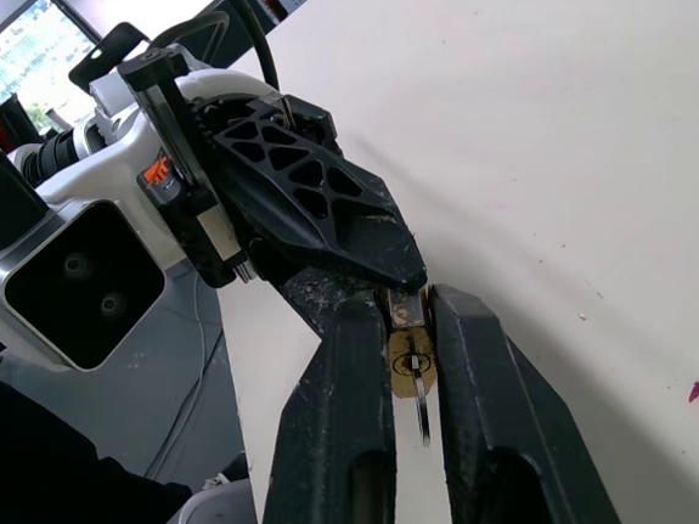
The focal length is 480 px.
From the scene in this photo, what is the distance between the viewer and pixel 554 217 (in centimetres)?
21.0

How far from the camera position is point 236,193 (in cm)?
12.2

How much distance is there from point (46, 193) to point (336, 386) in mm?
114

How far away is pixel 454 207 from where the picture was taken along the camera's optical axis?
9.78 inches

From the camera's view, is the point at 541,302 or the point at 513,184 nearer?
the point at 541,302

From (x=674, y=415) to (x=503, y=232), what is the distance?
10.2 centimetres

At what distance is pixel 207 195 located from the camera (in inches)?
5.13

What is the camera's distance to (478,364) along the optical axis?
68 mm

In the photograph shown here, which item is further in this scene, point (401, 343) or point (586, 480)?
point (401, 343)

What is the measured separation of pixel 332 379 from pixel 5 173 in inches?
4.28

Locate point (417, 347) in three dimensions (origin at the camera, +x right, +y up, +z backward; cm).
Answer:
(1.3, -1.6, -9.1)

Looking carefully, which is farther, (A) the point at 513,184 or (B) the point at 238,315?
(B) the point at 238,315

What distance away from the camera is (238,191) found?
0.399 ft

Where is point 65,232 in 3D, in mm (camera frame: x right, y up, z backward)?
(-77, 8, -129)

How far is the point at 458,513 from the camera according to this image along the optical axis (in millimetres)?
65

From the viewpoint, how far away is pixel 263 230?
0.114 m

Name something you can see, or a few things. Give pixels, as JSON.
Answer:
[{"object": "key", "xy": [421, 415]}]

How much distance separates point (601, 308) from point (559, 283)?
19 mm
